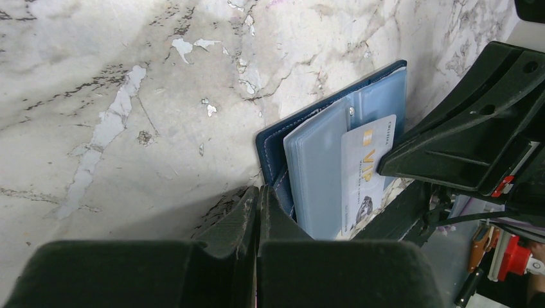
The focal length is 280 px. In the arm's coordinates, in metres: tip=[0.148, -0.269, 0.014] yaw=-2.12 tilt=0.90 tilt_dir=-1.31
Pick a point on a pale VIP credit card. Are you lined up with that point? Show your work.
Pale VIP credit card: at (366, 142)
Where the gripper would land, going straight down: (256, 190)
Offset right in the picture ≈ 0.083 m
Offset up in the picture ≈ 0.017 m
Picture right, in the arm's axes = (cos(yaw), sin(yaw)) = (cos(-2.12), sin(-2.12)) = (-0.522, -0.853)
Picture up, in the arm's axes = (-sin(yaw), cos(yaw)) = (0.853, -0.522)
Move = offset right × picture right + offset up × picture up = 0.083 × (-0.522, -0.853) + 0.017 × (0.853, -0.522) = (-0.029, -0.080) m
New position = tip + move = (0.148, -0.269) + (-0.029, -0.080) = (0.119, -0.349) m
Distance to move = √((-0.029)² + (-0.080)²) = 0.085 m
Lined up (within 0.02 m)? 0.085 ≥ 0.02, so no
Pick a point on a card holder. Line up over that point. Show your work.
Card holder: at (269, 138)
Where the gripper would land, going straight down: (256, 190)
Offset right in the picture ≈ 0.006 m
Offset up in the picture ≈ 0.028 m
Picture right, in the arm's axes = (cos(yaw), sin(yaw)) = (cos(-2.12), sin(-2.12)) = (-0.522, -0.853)
Picture up, in the arm's axes = (-sin(yaw), cos(yaw)) = (0.853, -0.522)
Move = offset right × picture right + offset up × picture up = 0.006 × (-0.522, -0.853) + 0.028 × (0.853, -0.522) = (0.021, -0.020) m
New position = tip + move = (0.148, -0.269) + (0.021, -0.020) = (0.169, -0.289) m
Distance to move = √(0.021² + (-0.020)²) = 0.029 m
Lined up before the move (within 0.02 m)? 0.029 ≥ 0.02, so no
